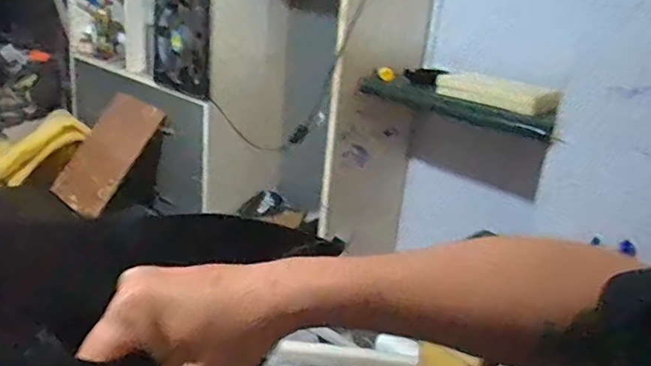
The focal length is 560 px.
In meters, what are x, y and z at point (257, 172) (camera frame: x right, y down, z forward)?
(-0.213, -0.032, 1.765)

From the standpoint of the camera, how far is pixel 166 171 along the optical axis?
1.769 metres

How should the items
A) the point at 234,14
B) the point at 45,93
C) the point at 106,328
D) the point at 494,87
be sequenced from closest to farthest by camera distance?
the point at 106,328 → the point at 494,87 → the point at 234,14 → the point at 45,93

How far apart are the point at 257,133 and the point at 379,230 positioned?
1.719ft

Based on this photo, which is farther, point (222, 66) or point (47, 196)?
point (47, 196)

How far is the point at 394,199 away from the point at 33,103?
5.377 feet

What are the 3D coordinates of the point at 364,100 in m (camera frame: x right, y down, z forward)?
(0.089, -0.188, 1.271)

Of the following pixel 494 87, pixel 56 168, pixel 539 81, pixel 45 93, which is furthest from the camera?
pixel 45 93

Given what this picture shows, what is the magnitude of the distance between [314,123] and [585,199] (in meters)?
0.836

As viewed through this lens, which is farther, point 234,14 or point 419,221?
point 234,14

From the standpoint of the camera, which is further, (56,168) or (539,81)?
(56,168)

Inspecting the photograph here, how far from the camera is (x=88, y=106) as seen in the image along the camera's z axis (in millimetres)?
2266

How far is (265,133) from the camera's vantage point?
173.2 cm

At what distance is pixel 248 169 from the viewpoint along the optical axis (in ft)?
5.741

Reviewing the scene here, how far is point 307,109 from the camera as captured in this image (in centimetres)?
174.5

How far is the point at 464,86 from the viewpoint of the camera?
3.862 feet

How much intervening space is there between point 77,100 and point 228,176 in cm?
92.0

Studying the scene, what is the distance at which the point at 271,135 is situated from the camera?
1741mm

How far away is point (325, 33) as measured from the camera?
161.2cm

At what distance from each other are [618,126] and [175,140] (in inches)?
48.08

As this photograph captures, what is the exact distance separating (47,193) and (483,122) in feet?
4.647

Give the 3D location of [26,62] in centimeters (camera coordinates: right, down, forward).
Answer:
(-120.3, -48.3, 224.1)

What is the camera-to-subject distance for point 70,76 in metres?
2.229
